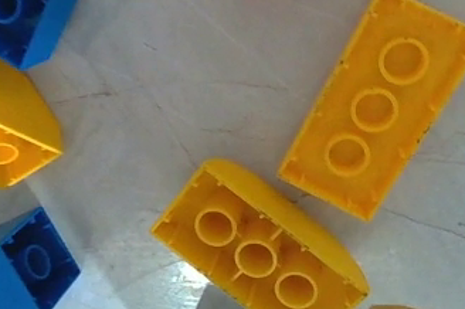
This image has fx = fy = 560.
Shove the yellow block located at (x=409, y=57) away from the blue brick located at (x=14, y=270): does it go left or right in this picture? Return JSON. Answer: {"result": "right"}
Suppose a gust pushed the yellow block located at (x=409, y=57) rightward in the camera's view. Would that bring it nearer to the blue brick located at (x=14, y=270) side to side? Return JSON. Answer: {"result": "no"}
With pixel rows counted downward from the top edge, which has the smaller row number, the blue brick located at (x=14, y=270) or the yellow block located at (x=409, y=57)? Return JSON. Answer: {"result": "the yellow block"}
